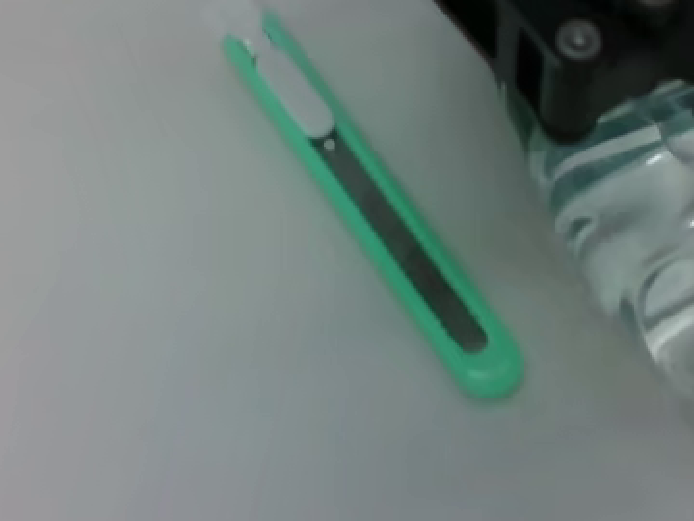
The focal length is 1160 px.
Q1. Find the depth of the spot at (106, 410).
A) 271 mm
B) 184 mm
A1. A) 271 mm

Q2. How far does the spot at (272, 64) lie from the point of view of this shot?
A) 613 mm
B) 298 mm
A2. B) 298 mm

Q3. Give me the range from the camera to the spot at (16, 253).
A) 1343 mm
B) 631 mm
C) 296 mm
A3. C) 296 mm

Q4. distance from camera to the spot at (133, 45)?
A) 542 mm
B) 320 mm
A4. B) 320 mm

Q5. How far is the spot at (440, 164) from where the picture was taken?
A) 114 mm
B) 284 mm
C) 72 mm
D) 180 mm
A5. B) 284 mm

